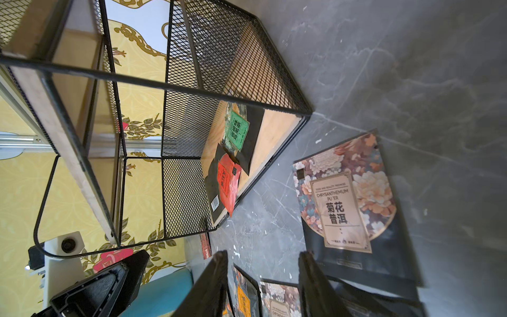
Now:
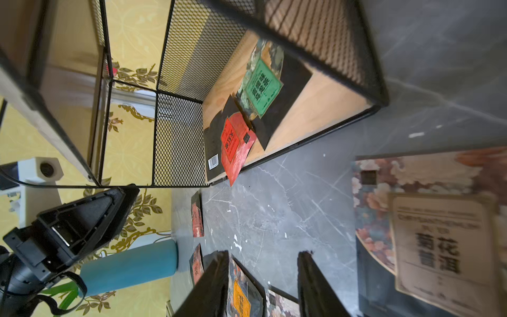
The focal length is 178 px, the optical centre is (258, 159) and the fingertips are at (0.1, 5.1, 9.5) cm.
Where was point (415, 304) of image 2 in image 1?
[334, 252]
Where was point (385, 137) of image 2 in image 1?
[305, 145]
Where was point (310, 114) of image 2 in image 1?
[270, 136]
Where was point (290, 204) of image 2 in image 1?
[265, 206]
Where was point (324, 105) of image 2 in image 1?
[275, 127]
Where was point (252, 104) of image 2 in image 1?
[233, 144]
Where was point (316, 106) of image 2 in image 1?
[271, 130]
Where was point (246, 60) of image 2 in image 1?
[224, 115]
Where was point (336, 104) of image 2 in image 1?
[281, 124]
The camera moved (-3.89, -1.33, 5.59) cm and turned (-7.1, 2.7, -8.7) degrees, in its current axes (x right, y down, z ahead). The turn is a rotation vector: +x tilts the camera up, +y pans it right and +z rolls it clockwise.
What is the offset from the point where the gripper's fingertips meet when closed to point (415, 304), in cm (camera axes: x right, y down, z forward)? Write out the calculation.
Same point in image 1: (334, 252)
Lens distortion: small
Corrected for the turn = (334, 252) rotated by (7.1, -2.7, 8.7) degrees = (308, 233)
Disparity in x = 308 - 415 = -107 px
Pixels from centre = 308 - 258 = 50 px
Depth = (focal length * move right - pixels from centre * move ahead) / disparity = (178 * (-3.89) - 50 * 5.59) / (-107) = (-692.42 - 279.5) / (-107) = -971.92 / (-107) = 9.1 cm
Right of the camera ≈ 8.0 cm
Down from the camera ≈ 6.9 cm
Offset = (right, down, depth) - fingertips = (8.0, 6.9, 9.1) - (0.1, 5.1, 9.5) = (7.9, 1.8, -0.4) cm
Is that point where the fingertips would close? no
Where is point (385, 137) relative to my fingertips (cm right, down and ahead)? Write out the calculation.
Same point in image 1: (305, 145)
Lens distortion: small
Corrected for the turn = (305, 145) rotated by (7.1, -2.7, 8.7) degrees = (300, 130)
Disparity in x = 300 - 385 = -85 px
Pixels from centre = 300 - 258 = 42 px
Depth = (focal length * move right - pixels from centre * move ahead) / disparity = (178 * (-3.89) - 42 * 5.59) / (-85) = (-692.42 - 234.78) / (-85) = -927.2 / (-85) = 10.9 cm
Right of the camera = (x - centre x) * depth / focal length = (385 - 258) * 10.9 / 178 = 7.8 cm
Down from the camera = (y - centre y) * depth / focal length = (137 - 159) * 10.9 / 178 = -1.3 cm
Offset = (right, down, depth) - fingertips = (7.8, -1.3, 10.9) - (0.1, 5.1, 9.5) = (7.7, -6.4, 1.4) cm
Is that point where the fingertips would close? no
